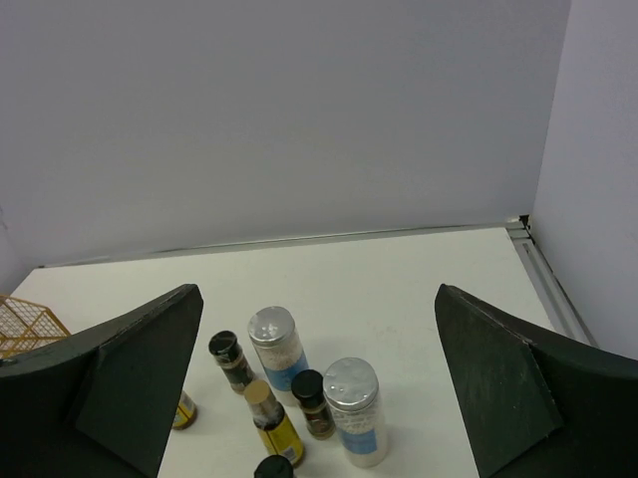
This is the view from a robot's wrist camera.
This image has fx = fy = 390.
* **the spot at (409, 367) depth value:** 56.9 centimetres
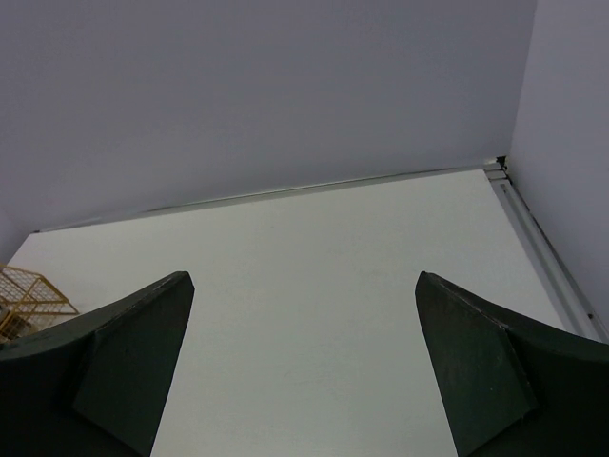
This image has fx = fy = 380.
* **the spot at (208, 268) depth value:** 72.3 centimetres
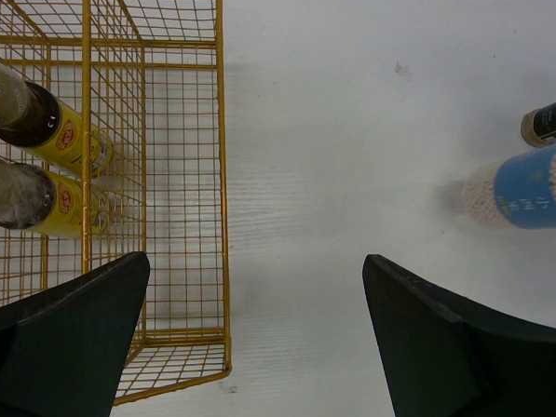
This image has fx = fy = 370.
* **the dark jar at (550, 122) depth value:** 35.9 centimetres
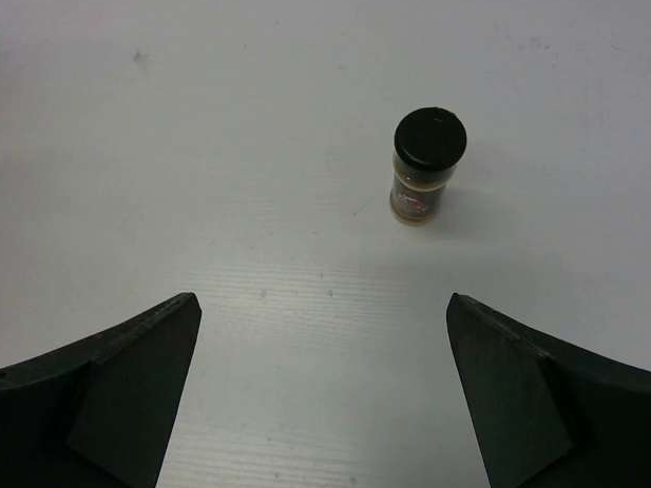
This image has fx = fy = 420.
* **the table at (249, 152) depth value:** 36.2 centimetres
